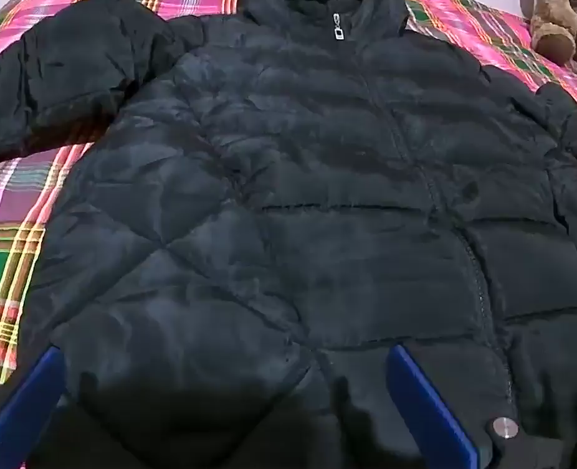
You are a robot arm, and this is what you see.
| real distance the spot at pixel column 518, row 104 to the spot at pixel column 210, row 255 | 414 mm |
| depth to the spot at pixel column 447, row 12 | 692 mm |
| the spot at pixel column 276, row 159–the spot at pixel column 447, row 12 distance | 727 mm |
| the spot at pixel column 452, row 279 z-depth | 204 mm |
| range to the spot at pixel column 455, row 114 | 341 mm |
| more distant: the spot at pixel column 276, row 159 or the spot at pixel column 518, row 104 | The spot at pixel column 518, row 104 |
